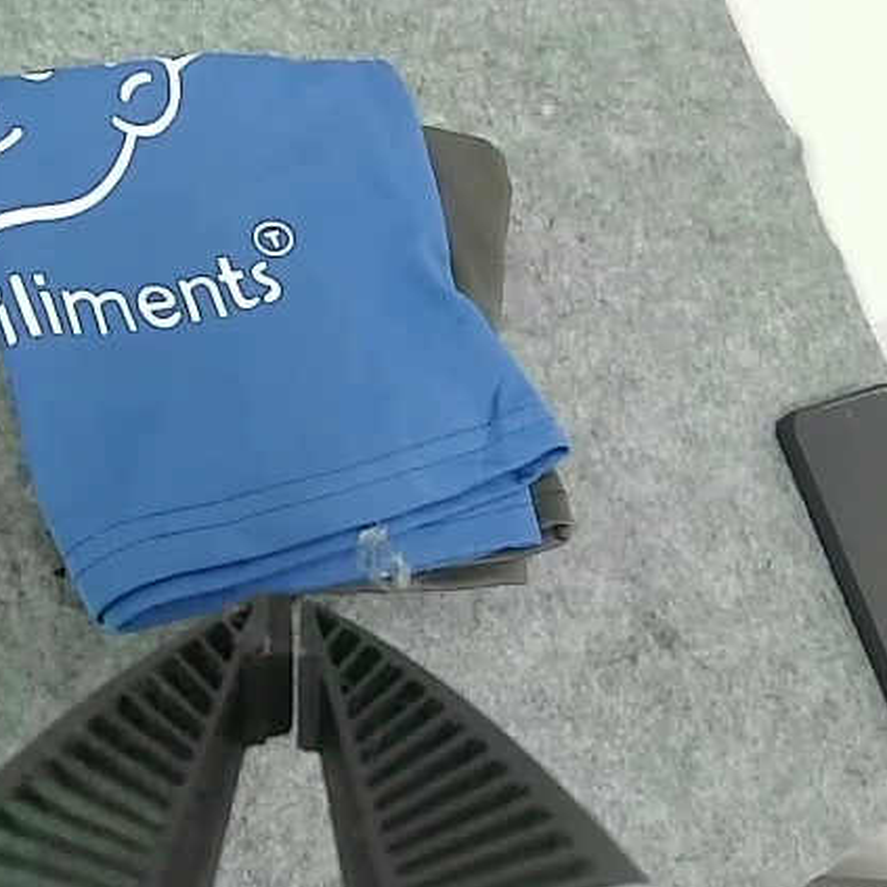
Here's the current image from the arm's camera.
How wide does the blue shirt measure?
A) 98 millimeters B) 139 millimeters C) 70 millimeters
B) 139 millimeters
